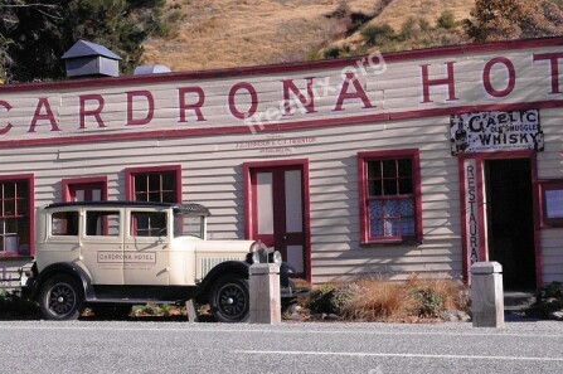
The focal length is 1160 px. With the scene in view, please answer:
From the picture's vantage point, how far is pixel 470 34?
46641mm

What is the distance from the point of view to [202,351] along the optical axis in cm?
1271

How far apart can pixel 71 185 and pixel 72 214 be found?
182 inches

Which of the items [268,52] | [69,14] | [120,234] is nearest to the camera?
[120,234]

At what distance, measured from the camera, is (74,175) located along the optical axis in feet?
76.1

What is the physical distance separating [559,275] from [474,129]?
9.61 ft

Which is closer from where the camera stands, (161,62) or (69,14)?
(69,14)

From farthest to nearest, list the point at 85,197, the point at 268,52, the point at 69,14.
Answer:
the point at 268,52
the point at 69,14
the point at 85,197

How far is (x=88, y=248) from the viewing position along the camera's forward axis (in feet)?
60.7

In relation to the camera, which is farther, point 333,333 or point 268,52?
point 268,52

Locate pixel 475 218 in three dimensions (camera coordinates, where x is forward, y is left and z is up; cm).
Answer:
(2026, -340, -55)

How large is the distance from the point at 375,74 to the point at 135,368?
34.9 ft

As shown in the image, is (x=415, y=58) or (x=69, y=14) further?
(x=69, y=14)

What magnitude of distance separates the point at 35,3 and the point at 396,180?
2956cm

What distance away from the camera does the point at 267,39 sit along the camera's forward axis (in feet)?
223

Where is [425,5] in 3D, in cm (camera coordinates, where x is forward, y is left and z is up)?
(6476, -808, 1021)

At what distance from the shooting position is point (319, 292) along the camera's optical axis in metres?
19.3

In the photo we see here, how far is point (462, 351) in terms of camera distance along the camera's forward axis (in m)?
12.1

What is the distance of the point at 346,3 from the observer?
7372 centimetres

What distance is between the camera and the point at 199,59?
2636 inches

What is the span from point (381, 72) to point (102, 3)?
2731 cm

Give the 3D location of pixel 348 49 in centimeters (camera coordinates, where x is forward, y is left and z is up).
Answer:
(5960, -344, 708)

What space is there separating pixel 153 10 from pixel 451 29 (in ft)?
48.5
